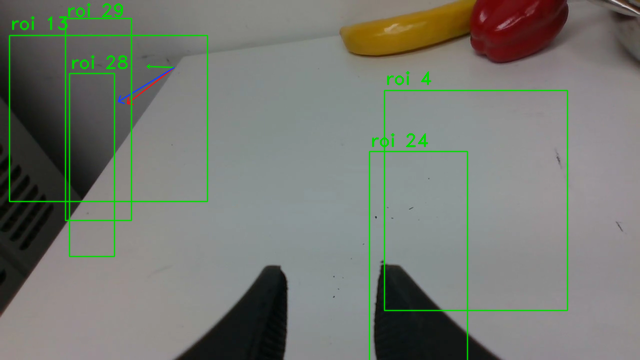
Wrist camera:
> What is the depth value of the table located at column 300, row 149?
39 centimetres.
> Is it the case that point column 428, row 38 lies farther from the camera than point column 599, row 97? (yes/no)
Yes.
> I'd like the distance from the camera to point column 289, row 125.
42 centimetres.
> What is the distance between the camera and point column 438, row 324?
9 centimetres.
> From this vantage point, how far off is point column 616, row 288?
25 centimetres.
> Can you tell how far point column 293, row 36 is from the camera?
54 centimetres.
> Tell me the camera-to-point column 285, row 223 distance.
33 centimetres.
